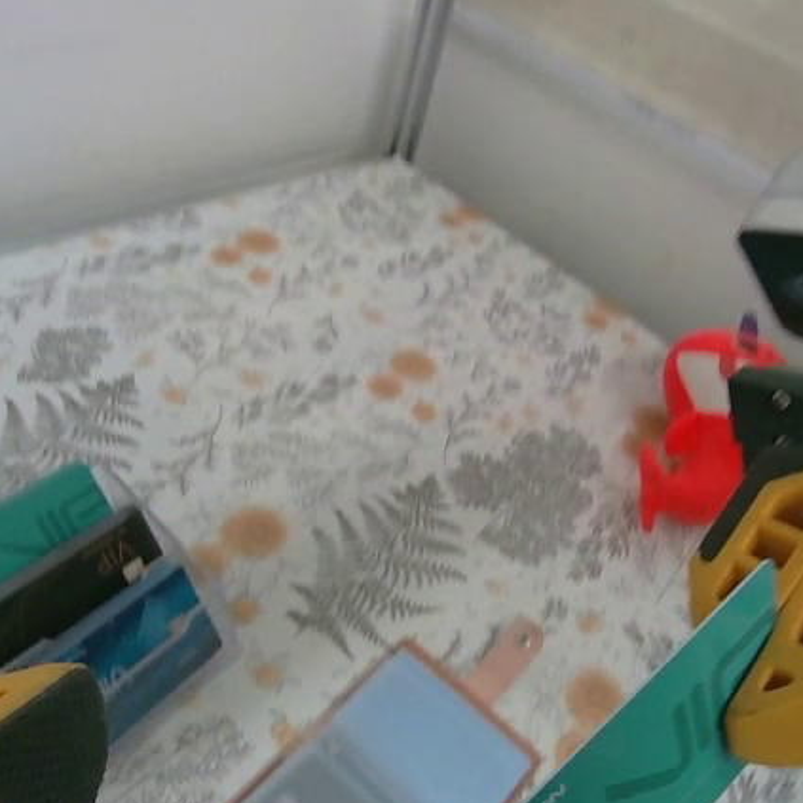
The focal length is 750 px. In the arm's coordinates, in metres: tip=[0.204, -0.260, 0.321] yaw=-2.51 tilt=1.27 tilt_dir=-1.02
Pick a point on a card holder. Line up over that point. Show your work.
Card holder: at (56, 583)
Where the gripper would land: below the image
Gap right in the image: about -0.135 m
Gap up in the image: about 0.163 m
Image right, in the arm's axes = (cos(yaw), sin(yaw)) = (cos(-2.51), sin(-2.51)) = (-0.807, -0.590)
Image up, in the arm's axes = (-sin(yaw), cos(yaw)) = (0.590, -0.807)
Move = gap right * image right + gap up * image up = -0.135 * (-0.807, -0.590) + 0.163 * (0.590, -0.807) = (0.205, -0.052) m
Target = tip + move = (0.204, -0.260) + (0.205, -0.052) = (0.409, -0.312) m
Distance to move = sqrt(0.205^2 + (-0.052)^2) = 0.211 m
Lined up before the move (within 0.02 m)? 0.211 >= 0.02, so no
